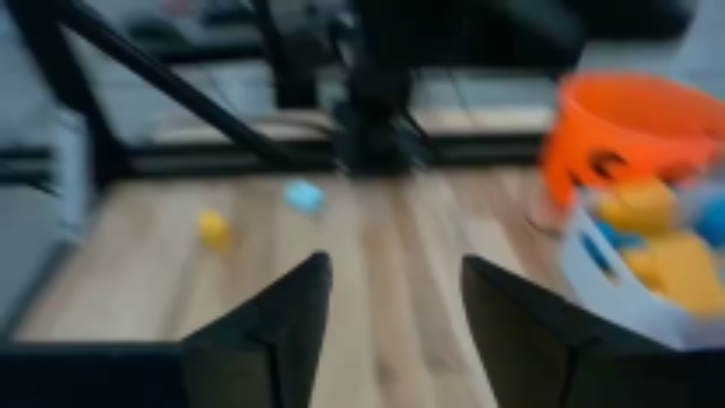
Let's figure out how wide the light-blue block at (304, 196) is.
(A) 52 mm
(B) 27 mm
A
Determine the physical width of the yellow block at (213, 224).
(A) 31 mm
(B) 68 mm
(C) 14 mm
A
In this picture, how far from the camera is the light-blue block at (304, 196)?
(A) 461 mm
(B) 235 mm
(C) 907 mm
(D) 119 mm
A
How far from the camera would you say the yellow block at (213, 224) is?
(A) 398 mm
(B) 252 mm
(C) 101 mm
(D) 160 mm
A
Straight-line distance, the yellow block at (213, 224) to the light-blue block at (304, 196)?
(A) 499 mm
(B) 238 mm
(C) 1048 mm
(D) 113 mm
D
